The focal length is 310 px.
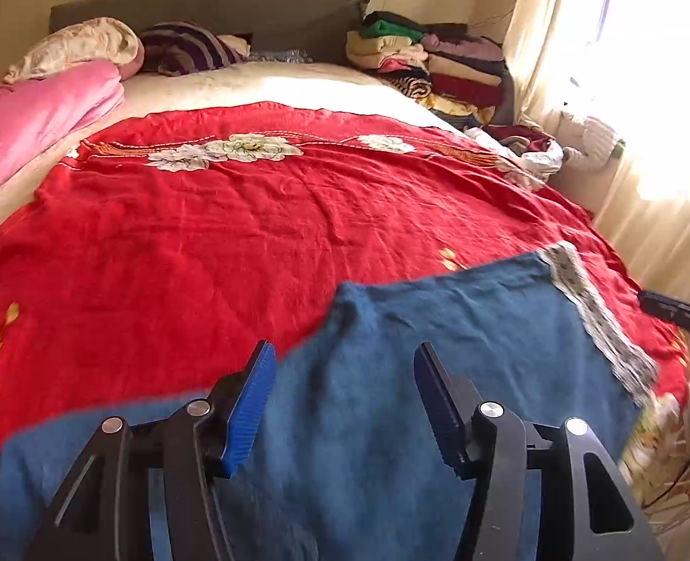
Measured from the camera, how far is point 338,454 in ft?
0.432

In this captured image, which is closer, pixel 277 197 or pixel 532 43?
pixel 277 197

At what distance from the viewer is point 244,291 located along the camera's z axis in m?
0.206

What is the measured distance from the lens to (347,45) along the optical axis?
5.386 feet

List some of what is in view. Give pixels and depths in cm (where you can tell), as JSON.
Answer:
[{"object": "grey headboard", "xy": [207, 4]}, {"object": "wide bed", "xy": [257, 88], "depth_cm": 77.4}, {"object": "pink blanket", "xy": [15, 127]}, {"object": "red floral bedspread", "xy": [227, 238], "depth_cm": 23.9}]

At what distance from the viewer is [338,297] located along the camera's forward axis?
0.201m

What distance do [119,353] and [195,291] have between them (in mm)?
70

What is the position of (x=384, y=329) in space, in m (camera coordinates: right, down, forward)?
(0.024, 0.030, 0.188)

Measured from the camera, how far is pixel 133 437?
0.202 feet

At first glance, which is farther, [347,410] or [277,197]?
[277,197]

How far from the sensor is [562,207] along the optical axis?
16.95 inches

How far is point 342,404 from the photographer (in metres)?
0.150

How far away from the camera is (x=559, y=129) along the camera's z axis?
4.599 ft

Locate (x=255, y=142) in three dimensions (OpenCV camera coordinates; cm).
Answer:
(-12.7, -19.5, 39.6)

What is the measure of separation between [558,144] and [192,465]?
193.3cm

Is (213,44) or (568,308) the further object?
(213,44)

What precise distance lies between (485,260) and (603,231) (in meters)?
1.574

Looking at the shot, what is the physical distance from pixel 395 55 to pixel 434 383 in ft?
6.052
